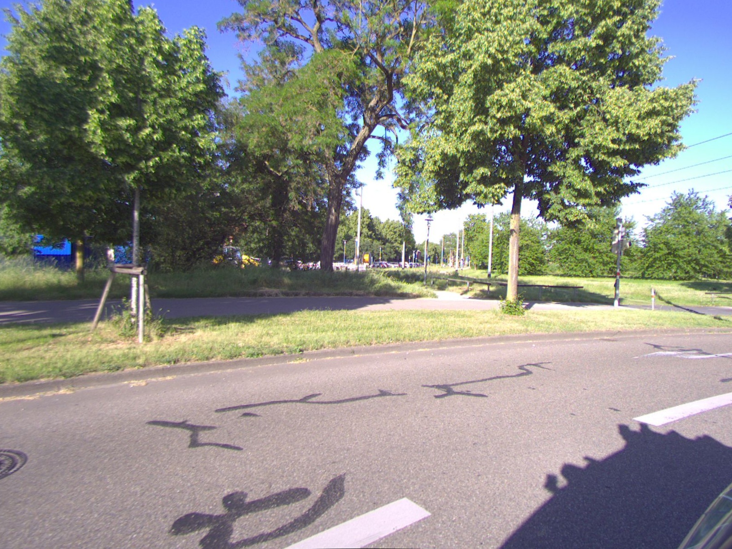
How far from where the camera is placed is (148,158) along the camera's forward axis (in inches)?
289

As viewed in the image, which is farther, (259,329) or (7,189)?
(7,189)

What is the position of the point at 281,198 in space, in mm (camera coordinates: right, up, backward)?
(-5345, 4635, -28631)

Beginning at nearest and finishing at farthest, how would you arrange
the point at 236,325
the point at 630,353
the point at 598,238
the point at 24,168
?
the point at 630,353 < the point at 236,325 < the point at 24,168 < the point at 598,238

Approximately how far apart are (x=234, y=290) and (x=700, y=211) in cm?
5487

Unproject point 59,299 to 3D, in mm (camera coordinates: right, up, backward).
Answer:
(-8372, -653, -12491)

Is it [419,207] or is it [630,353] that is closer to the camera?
[630,353]

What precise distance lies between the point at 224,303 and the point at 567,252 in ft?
172

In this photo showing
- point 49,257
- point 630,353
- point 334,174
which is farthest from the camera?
point 49,257

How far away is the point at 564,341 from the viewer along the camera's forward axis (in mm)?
9587

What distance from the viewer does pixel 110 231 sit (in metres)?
14.3

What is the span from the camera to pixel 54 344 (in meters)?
6.90

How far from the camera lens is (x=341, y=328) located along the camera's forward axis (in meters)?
9.74

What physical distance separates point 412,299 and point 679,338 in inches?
332

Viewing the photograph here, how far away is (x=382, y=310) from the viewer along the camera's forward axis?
42.8ft

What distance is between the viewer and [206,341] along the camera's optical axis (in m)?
7.57

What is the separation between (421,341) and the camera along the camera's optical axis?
8.53 m

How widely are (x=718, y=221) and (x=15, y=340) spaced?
59.0m

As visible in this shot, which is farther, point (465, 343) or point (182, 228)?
point (182, 228)

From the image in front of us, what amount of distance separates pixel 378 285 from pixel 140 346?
42.4 feet

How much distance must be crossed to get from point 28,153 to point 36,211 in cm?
199

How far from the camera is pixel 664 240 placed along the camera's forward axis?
49.8m

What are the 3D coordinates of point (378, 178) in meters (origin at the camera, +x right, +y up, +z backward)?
(0.56, 4.19, -20.58)
